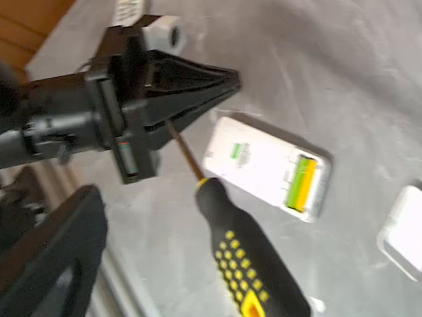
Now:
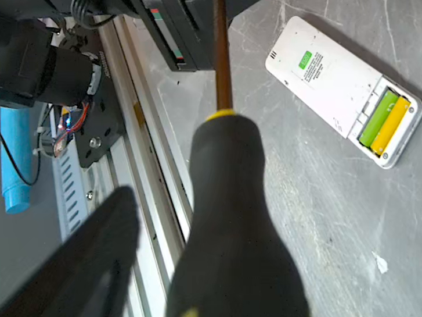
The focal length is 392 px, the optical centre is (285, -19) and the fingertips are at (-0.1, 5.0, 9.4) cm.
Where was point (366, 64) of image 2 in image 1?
[283, 141]
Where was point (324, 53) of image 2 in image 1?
[250, 141]
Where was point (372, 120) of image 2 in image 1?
[293, 185]
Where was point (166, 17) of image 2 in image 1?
[133, 145]
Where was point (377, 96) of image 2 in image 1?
[293, 164]
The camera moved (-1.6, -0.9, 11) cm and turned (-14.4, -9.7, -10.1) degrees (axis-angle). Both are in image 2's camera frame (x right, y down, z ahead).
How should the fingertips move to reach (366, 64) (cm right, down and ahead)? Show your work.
Same point in image 1: (283, 141)
Lens distortion: small
With the camera's turn undone = (283, 141) rotated by (14.4, 9.7, 10.1) degrees = (330, 39)
Disparity in x = 330 − 366 = -36 px
Pixels from centre = 330 − 285 = 45 px
Depth = (focal length × move right − pixels from centre × move ahead) / disparity = (392 × (-1.6) − 45 × 11) / (-36) = (-627.2 − 495) / (-36) = -1122.2 / (-36) = 31.2 cm
Right of the camera ≈ 6.5 cm
Down from the camera ≈ 6.2 cm
Offset = (right, down, depth) − fingertips = (6.5, 6.2, 31.2) − (-0.1, 5.0, 9.4) = (6.6, 1.2, 21.8) cm
Between the fingers? no
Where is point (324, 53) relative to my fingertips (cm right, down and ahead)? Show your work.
Same point in image 1: (250, 141)
Lens distortion: small, but non-square pixels can throw off triangulation
Depth ≈ 33.6 cm
Right of the camera ≈ 3.3 cm
Down from the camera ≈ 5.8 cm
Offset = (right, down, depth) − fingertips = (3.3, 5.8, 33.6) − (-0.1, 5.0, 9.4) = (3.4, 0.8, 24.2) cm
Between the fingers? no
